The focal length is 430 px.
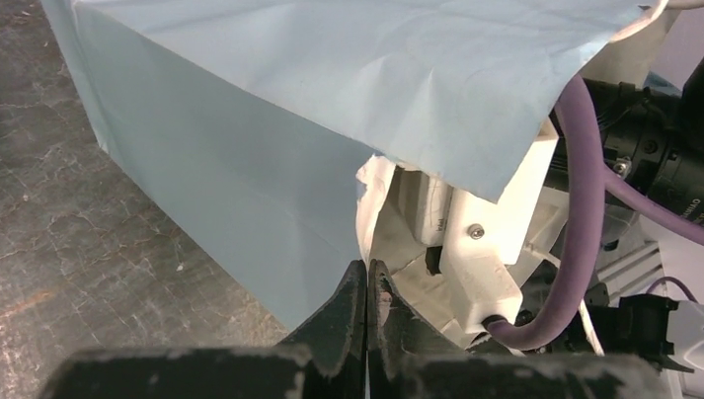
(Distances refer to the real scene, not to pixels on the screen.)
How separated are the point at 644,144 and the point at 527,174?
80mm

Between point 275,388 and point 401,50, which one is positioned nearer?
point 275,388

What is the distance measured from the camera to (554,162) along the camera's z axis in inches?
7.43

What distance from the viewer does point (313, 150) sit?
0.473ft

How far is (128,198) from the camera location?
0.320m

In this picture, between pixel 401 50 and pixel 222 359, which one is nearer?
pixel 222 359

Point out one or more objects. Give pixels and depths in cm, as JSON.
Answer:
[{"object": "pale blue paper bag", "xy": [343, 86], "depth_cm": 13.5}]

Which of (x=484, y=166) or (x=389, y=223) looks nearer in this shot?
(x=484, y=166)

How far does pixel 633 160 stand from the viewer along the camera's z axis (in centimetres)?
18.5

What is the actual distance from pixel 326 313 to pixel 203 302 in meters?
0.272

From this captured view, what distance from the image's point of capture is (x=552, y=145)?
14.3 cm

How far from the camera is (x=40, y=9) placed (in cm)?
30.6

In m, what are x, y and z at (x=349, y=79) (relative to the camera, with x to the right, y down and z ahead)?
(-0.001, -0.037, 0.135)

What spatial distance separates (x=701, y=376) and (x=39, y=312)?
979 millimetres

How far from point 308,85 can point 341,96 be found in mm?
13

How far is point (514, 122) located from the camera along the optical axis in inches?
4.37

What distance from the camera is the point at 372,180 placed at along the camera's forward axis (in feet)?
0.402

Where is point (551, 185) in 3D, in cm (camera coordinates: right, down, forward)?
(9.4, -0.7, 19.6)
